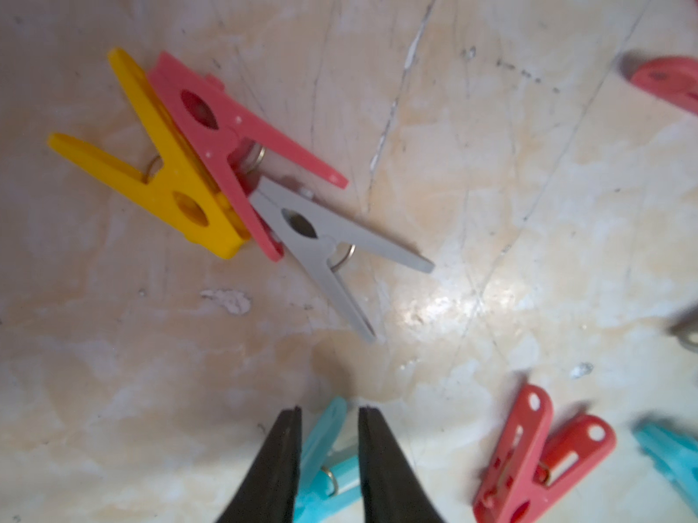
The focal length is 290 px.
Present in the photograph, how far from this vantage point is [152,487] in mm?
106

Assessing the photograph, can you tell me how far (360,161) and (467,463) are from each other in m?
0.112

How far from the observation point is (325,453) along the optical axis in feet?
0.336

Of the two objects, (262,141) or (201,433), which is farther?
(201,433)

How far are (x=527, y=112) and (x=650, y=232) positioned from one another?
0.057 m

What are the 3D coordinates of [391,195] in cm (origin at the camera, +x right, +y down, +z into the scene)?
(1.3, -1.9, 9.3)

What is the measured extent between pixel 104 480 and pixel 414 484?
11.7 cm

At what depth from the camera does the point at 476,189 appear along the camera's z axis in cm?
9.5

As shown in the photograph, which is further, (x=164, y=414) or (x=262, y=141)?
(x=164, y=414)

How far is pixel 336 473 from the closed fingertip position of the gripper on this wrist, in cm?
2.6

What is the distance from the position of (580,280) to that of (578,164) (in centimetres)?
3.6

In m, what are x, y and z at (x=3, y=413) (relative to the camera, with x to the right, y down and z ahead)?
(-0.123, 0.050, 0.095)

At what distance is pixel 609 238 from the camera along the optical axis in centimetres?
10.2

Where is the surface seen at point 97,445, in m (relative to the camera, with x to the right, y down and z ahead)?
(-0.092, 0.063, 0.100)

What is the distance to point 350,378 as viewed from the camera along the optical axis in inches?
4.10

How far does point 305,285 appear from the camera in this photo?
3.77 inches

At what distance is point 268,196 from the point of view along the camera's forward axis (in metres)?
0.078

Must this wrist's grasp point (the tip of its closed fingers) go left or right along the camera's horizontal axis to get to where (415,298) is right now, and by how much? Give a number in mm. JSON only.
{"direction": "right", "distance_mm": 29}

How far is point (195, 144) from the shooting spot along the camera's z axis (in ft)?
0.241

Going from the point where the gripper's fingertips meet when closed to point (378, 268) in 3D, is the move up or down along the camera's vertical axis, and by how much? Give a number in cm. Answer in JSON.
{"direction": "up", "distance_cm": 4.8}

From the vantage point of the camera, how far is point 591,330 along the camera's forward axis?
10.9 cm

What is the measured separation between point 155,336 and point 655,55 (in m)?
0.173

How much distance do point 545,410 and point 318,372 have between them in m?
0.075

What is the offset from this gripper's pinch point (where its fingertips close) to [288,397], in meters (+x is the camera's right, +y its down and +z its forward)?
(-0.014, -0.004, 0.008)
